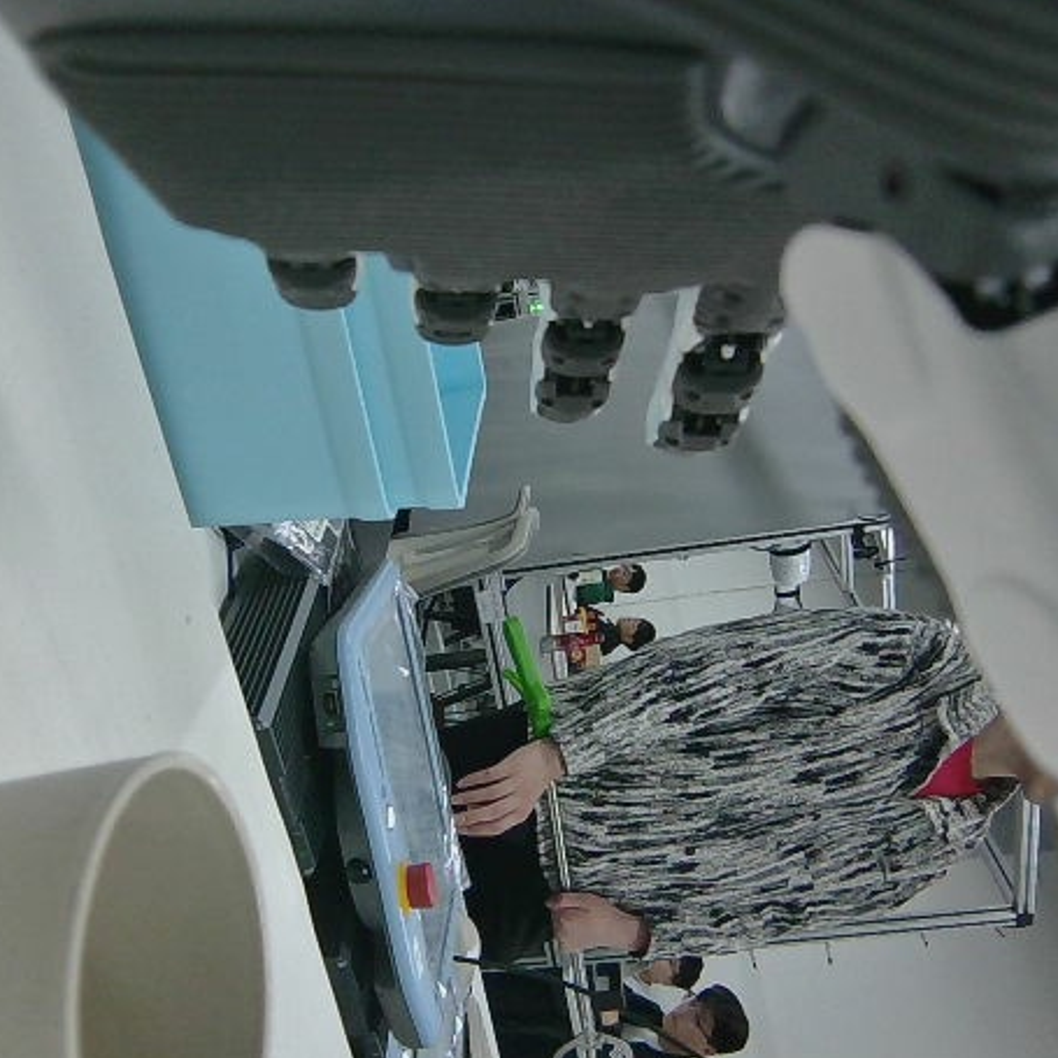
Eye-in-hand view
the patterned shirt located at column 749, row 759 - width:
56.9 cm
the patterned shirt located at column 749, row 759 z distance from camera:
150.9 cm
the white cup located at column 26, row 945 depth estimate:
14.7 cm
